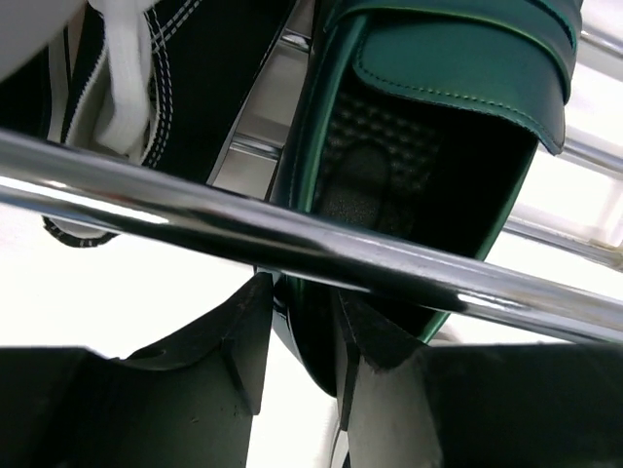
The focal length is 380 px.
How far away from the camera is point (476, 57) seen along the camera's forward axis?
0.415 ft

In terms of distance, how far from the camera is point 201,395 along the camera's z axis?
6.3cm

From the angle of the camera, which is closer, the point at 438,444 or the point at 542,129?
the point at 438,444

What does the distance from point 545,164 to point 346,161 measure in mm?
144

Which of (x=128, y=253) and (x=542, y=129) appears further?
(x=128, y=253)

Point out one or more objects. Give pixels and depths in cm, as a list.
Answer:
- teal loafer (428,146): 22.9 cm

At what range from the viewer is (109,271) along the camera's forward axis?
0.799ft

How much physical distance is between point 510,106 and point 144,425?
129 millimetres

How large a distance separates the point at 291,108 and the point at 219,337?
0.172 meters

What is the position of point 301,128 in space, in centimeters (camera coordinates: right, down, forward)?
(-0.4, -3.8, 13.1)

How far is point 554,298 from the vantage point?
11.3 cm

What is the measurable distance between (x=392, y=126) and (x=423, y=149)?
0.024 m

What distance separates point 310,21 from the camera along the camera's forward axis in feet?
0.692

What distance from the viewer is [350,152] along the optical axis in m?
0.226

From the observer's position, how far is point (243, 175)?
9.31 inches

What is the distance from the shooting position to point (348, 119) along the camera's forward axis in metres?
0.222

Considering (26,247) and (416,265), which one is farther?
(26,247)

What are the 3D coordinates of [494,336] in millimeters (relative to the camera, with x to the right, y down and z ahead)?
(142, 77, 300)
